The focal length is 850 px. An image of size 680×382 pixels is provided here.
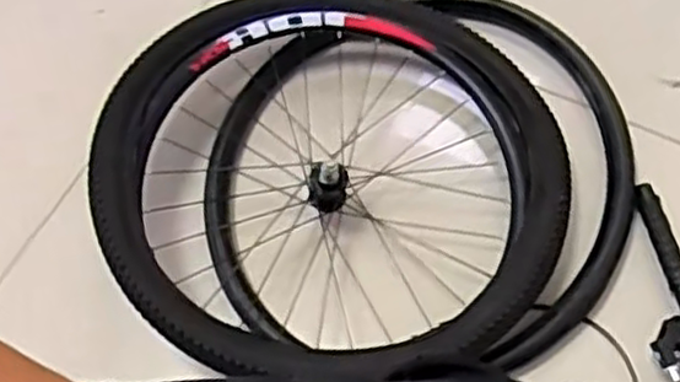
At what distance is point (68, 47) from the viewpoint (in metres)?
1.332

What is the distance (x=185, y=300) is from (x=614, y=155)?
0.516 meters

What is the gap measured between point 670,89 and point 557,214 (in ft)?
0.801

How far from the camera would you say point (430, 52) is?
1.065 m

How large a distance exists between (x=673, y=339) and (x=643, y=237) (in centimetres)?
12.5

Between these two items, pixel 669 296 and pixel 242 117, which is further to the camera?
pixel 242 117

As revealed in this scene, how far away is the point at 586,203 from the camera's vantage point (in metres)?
0.963

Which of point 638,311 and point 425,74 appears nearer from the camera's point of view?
point 638,311

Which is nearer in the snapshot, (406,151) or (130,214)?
(130,214)

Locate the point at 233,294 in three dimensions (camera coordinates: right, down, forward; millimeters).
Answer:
(-119, 114, 967)

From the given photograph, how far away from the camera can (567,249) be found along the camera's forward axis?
93.8 cm

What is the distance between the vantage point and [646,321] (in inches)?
36.59

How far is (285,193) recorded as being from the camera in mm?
987

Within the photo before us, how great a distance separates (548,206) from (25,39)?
0.880m

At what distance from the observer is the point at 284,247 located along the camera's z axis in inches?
38.53

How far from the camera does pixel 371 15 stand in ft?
3.521

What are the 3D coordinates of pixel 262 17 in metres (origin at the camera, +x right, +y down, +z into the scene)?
(-0.097, -0.215, 1.050)

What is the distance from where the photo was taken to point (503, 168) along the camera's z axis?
1026 millimetres

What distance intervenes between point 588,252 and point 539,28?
311 millimetres

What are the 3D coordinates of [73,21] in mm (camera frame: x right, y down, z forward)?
(-407, -259, 1293)

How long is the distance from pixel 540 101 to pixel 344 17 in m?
0.264
